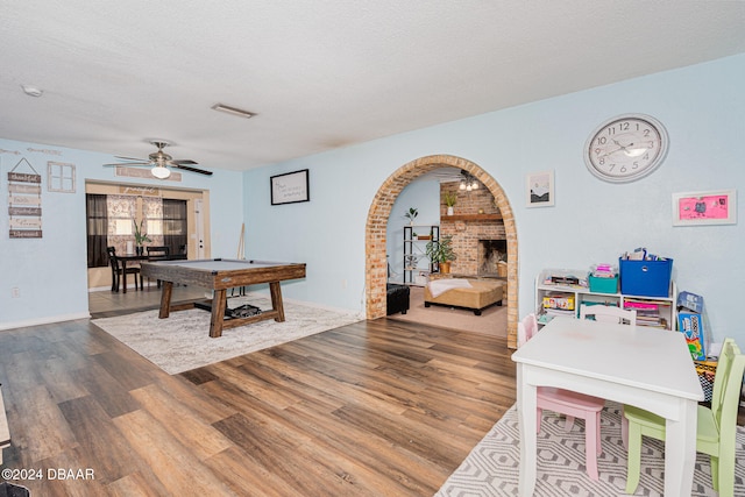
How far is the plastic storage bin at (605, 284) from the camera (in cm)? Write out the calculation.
Edge pixels: (588, 284), (618, 284)
Actual size ~ 24.7 cm
Size in pixels = 618 - 588 = 30 px
Focal length ~ 350 px
Depth = focal length * actual size / size in pixels = 350 * 24.7 / 30 = 288.2 cm
